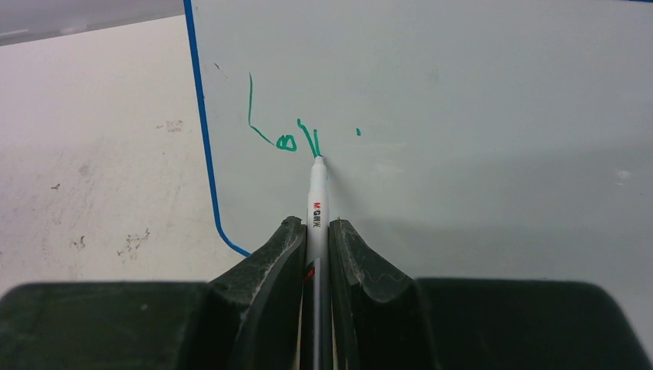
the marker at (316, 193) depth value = 0.155 meters.
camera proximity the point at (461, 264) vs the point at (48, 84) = The point at (461, 264).
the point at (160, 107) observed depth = 0.419 meters.
